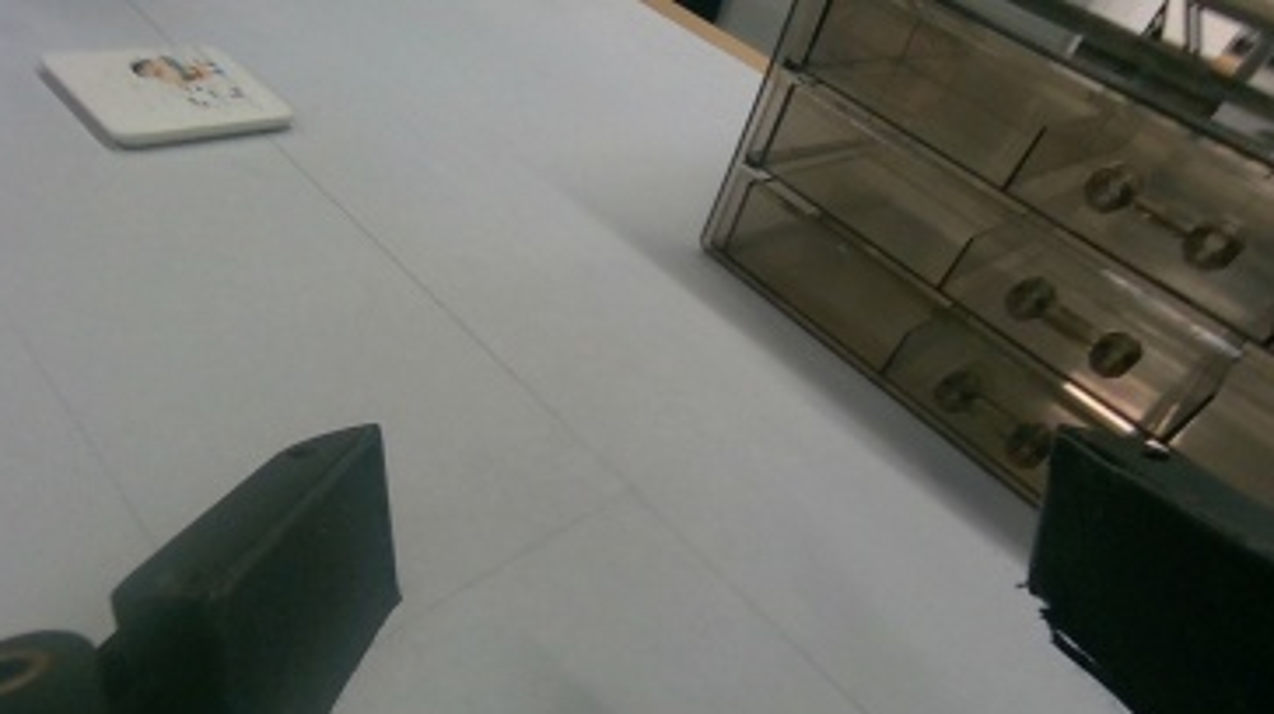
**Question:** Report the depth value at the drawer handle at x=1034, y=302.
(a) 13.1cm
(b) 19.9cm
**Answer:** b

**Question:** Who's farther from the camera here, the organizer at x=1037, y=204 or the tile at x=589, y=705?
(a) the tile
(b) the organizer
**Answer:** b

